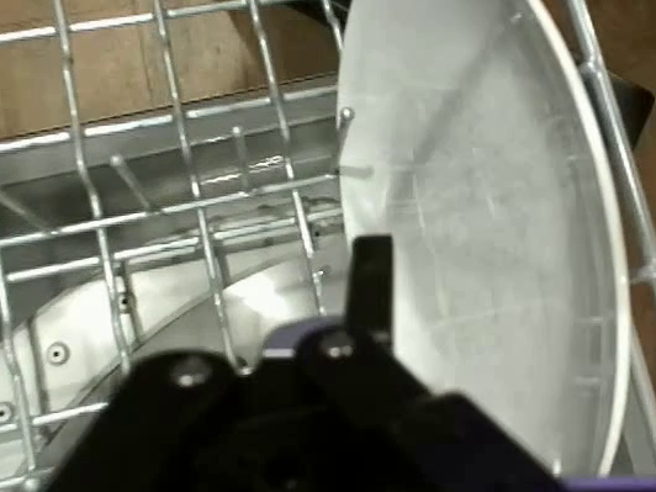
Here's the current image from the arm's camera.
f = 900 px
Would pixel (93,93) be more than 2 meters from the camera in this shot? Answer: no
